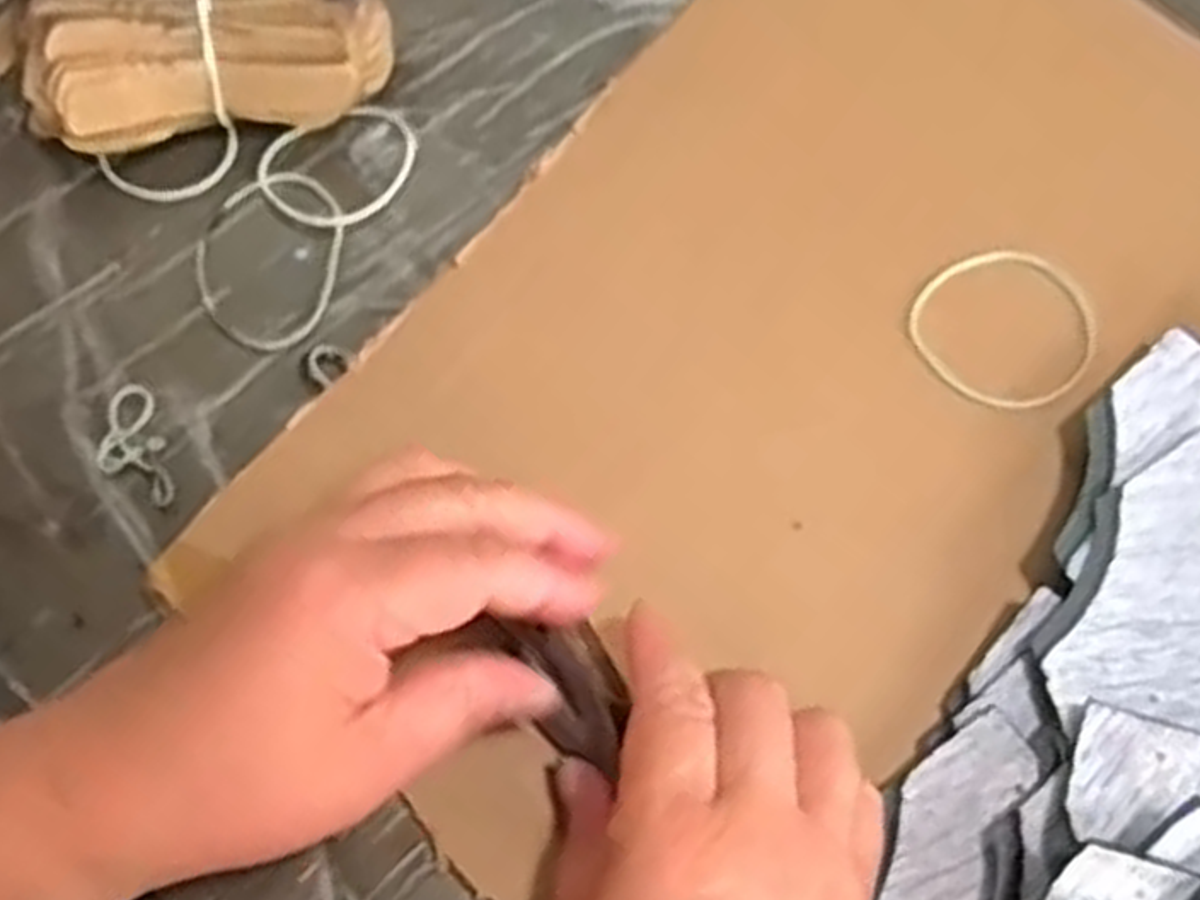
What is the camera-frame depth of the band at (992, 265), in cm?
42.7
